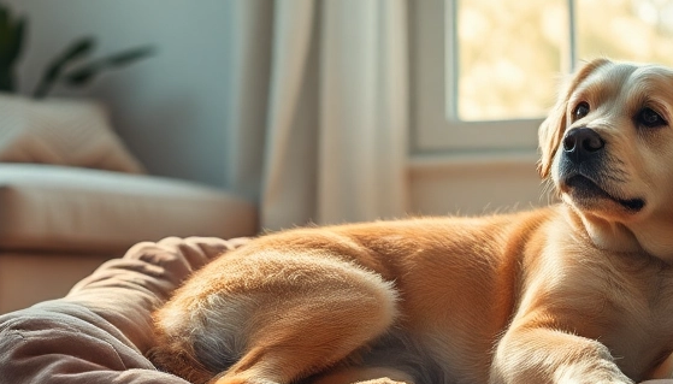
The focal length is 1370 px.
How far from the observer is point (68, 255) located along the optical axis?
153 inches

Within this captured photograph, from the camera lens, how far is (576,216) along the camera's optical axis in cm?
213

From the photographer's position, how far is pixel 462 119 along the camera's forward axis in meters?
4.64

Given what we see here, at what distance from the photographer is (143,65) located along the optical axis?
513 centimetres

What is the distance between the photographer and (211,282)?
7.18ft

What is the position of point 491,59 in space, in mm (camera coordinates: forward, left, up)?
(4603, -523, 446)

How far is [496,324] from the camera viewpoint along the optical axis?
2233 mm

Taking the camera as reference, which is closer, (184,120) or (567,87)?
(567,87)

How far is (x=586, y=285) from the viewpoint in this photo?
2005 millimetres

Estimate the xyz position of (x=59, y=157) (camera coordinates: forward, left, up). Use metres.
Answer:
(4.48, 0.90, 0.11)

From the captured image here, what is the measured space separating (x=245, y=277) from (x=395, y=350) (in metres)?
0.29

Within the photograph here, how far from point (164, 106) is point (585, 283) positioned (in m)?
3.27

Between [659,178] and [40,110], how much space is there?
3.00 m

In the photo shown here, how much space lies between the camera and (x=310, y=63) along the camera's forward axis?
15.3ft

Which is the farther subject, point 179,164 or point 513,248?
point 179,164

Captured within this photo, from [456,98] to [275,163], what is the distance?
66 centimetres

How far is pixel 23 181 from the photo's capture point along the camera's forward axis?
146 inches

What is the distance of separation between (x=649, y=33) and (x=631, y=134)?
8.29 feet

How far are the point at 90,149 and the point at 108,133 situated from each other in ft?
0.52

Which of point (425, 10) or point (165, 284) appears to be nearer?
point (165, 284)

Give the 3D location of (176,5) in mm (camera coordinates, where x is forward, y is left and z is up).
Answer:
(5088, 590, 689)
